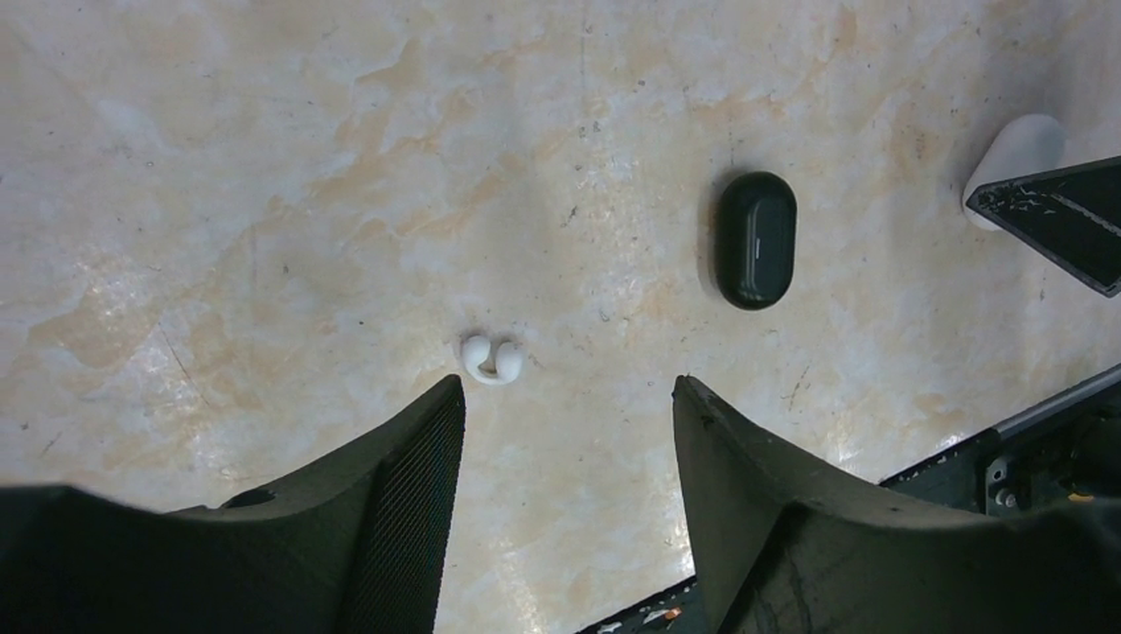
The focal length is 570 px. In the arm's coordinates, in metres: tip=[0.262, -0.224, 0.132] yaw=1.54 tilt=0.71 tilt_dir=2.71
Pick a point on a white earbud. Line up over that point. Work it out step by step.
White earbud: pixel (476, 346)
Going straight down, the gripper lands at: (485, 304)
Error right in the image ≈ -0.005 m
Error up in the image ≈ -0.017 m
Image right, in the arm's axes = (cos(yaw), sin(yaw)) = (cos(1.54), sin(1.54)) = (0.031, 1.000)
Image up, in the arm's axes = (-sin(yaw), cos(yaw)) = (-1.000, 0.031)
Move = error right * image right + error up * image up = -0.005 * (0.031, 1.000) + (-0.017) * (-1.000, 0.031) = (0.017, -0.006) m
Target = tip + move = (0.262, -0.224) + (0.017, -0.006) = (0.279, -0.230) m
Distance to move = sqrt(0.017^2 + (-0.006)^2) = 0.018 m
Lined up to begin with (within 0.02 m)? 0.018 < 0.02, so yes
